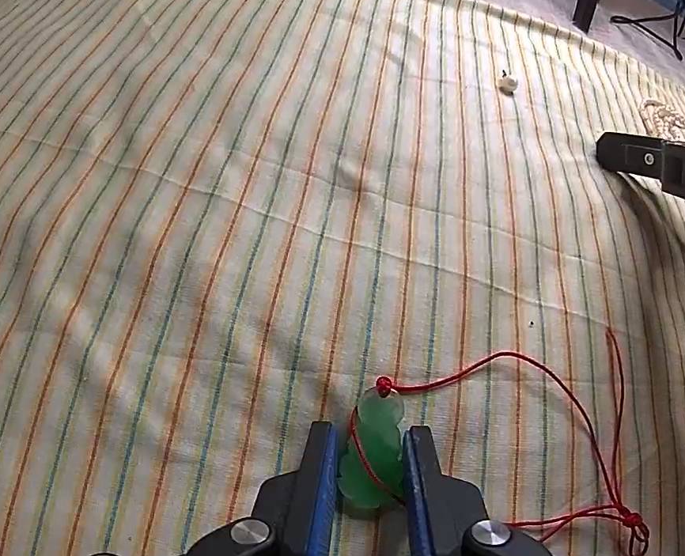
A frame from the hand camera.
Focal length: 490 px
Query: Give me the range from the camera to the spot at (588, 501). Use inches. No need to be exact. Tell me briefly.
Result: Somewhere near 5 inches.
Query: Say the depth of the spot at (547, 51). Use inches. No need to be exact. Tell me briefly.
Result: 10 inches.
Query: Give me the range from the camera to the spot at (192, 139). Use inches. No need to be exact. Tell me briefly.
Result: 6 inches.
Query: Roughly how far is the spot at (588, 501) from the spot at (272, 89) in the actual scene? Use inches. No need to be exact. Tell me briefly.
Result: Roughly 7 inches in a straight line.
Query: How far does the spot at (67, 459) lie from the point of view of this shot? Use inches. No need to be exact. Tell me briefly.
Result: 4 inches from the camera.
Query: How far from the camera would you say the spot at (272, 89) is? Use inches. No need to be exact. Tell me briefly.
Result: Its depth is about 7 inches.
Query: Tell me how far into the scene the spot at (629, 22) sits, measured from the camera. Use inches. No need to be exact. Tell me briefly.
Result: It's about 14 inches away.
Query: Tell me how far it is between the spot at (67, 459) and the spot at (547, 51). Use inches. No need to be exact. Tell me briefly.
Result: approx 12 inches
